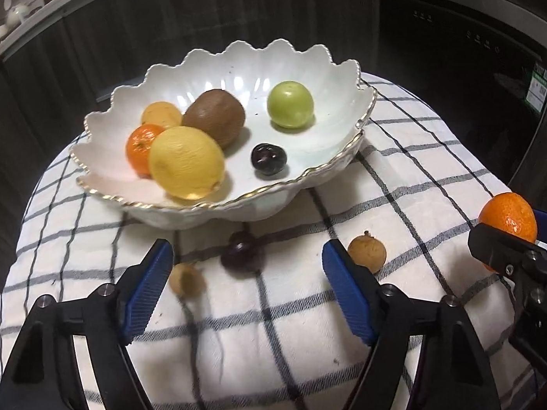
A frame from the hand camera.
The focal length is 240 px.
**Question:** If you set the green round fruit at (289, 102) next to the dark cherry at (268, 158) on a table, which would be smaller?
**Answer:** the dark cherry

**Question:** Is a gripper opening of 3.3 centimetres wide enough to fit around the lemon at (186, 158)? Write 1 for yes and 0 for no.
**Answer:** 0

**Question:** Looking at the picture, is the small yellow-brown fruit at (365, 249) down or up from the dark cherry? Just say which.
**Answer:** down

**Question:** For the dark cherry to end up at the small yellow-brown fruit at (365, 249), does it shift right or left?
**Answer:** right

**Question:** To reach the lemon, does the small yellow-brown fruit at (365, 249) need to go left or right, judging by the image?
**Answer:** left

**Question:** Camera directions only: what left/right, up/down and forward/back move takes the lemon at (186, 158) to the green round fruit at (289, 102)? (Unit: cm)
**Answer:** 8.2 centimetres to the right, 5.9 centimetres up and 5.7 centimetres forward

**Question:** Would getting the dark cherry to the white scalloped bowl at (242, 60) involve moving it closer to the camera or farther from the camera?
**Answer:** farther

